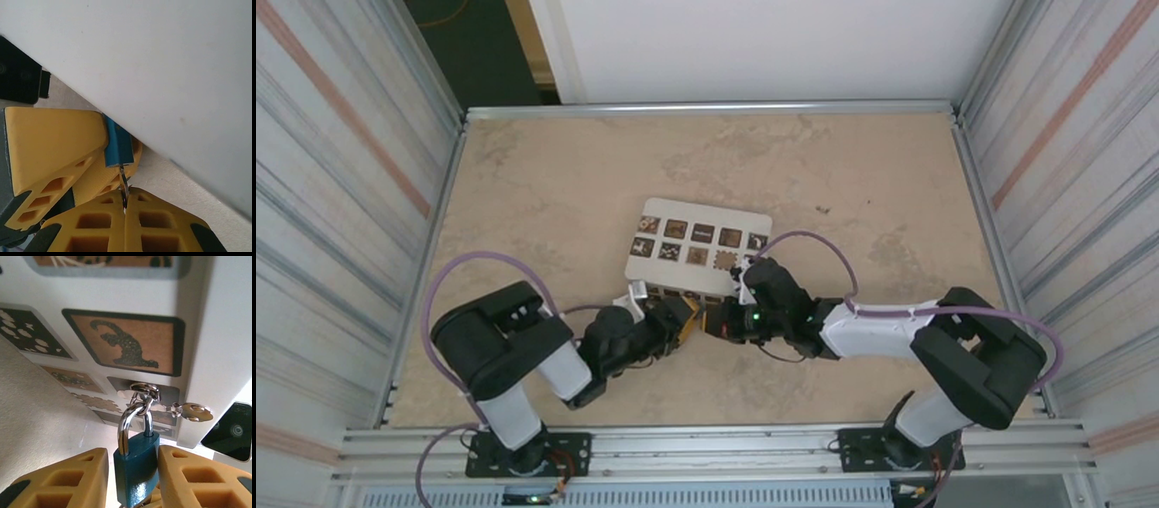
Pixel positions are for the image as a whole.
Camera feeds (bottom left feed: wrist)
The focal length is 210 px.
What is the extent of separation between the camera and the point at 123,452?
84 millimetres

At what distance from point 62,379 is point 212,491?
0.265ft

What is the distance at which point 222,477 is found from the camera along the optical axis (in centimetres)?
6.4

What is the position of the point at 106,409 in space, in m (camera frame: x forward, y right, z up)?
(0.133, -0.012, -0.018)

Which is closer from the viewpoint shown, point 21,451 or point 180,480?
point 180,480

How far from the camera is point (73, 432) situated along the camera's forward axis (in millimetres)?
139

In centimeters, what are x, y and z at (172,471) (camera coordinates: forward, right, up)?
(6.9, 1.5, -3.0)

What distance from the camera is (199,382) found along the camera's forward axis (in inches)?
2.38

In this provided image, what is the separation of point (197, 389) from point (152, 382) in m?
0.017

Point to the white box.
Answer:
(237, 324)

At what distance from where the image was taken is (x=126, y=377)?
78 mm

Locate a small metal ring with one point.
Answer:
(143, 392)

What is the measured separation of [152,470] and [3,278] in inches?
3.49

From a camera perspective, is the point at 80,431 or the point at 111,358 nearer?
the point at 111,358

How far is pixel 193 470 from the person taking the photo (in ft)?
0.234

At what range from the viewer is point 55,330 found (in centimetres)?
6.2

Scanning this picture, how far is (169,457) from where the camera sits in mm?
78

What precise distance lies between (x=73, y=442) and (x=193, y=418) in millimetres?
91

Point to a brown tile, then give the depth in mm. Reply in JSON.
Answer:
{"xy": [123, 342], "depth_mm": 58}

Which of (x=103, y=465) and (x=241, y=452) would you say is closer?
(x=103, y=465)
